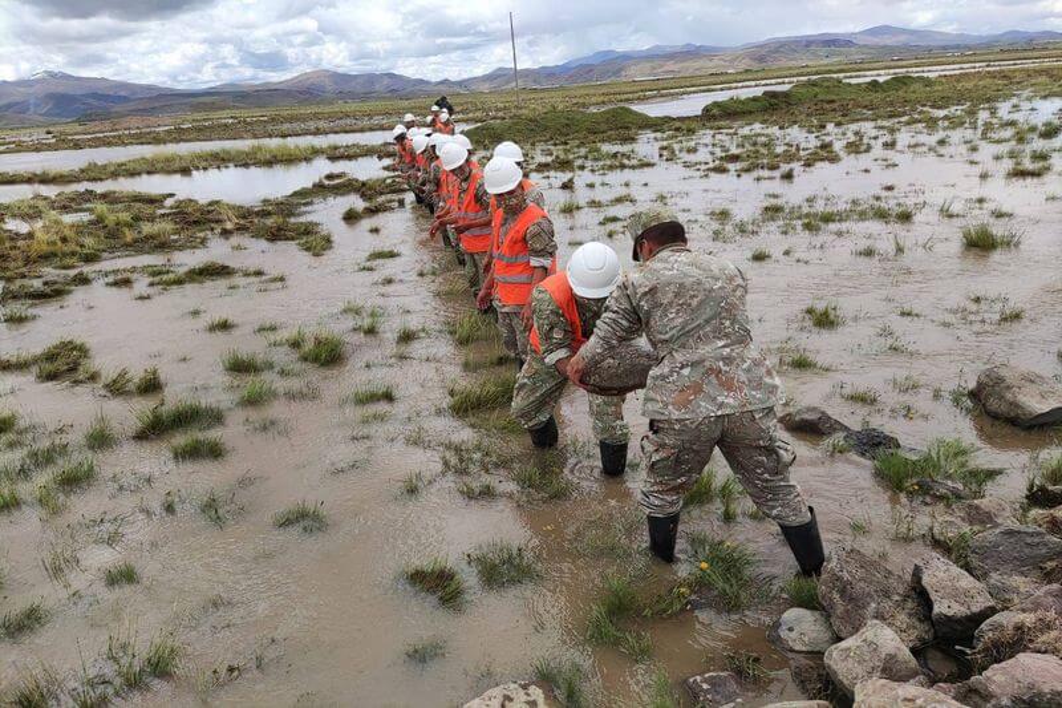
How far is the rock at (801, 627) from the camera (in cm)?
324.0
